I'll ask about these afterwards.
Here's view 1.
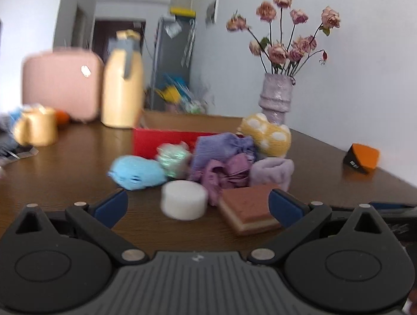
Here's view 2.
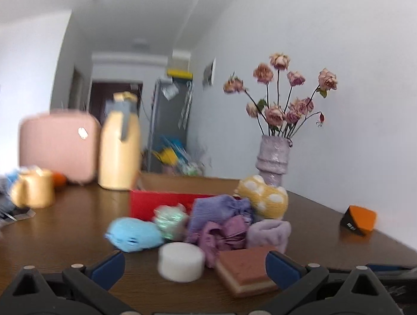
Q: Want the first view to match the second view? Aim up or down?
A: up
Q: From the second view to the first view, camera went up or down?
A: down
